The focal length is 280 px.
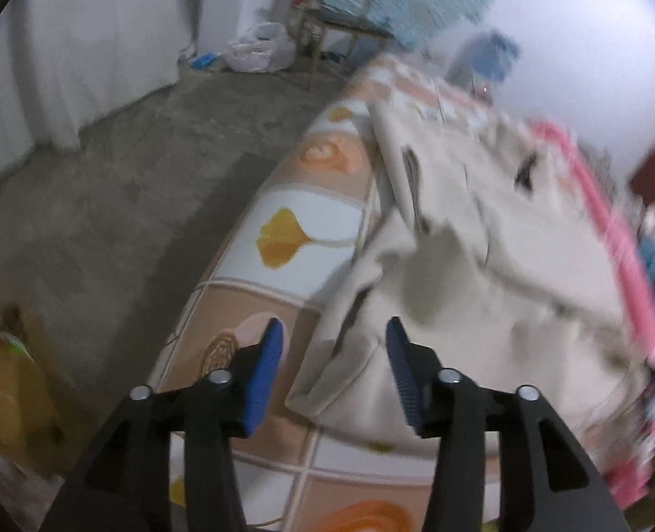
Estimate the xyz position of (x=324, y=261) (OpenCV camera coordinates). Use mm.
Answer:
(-2, -3, 184)

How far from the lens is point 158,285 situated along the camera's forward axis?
1.980 ft

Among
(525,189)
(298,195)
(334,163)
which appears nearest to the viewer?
(298,195)

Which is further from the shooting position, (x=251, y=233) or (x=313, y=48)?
(x=313, y=48)

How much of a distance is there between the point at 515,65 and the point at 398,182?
2087 millimetres

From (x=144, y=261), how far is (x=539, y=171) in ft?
2.88

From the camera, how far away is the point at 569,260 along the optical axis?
25.7cm

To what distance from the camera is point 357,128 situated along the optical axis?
27.3 centimetres

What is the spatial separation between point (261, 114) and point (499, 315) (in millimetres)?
1167

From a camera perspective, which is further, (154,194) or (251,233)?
(154,194)

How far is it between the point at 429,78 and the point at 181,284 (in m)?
0.77

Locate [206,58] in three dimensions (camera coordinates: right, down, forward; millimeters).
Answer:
(-712, -1188, 1157)

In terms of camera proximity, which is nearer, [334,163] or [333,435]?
[333,435]

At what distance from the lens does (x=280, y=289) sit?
0.17m

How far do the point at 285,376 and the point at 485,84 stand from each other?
81.95 inches

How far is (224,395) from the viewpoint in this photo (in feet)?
0.23

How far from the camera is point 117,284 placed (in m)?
0.57

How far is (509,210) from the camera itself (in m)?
0.26

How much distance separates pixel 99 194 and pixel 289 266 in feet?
2.93

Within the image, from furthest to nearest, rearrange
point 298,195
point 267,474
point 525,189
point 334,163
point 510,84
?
point 510,84 > point 525,189 > point 334,163 > point 298,195 > point 267,474

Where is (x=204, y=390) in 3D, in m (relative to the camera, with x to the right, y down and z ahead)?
(-0.037, 0.037, 0.071)

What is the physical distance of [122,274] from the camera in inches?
22.90

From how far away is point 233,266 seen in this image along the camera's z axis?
171 mm
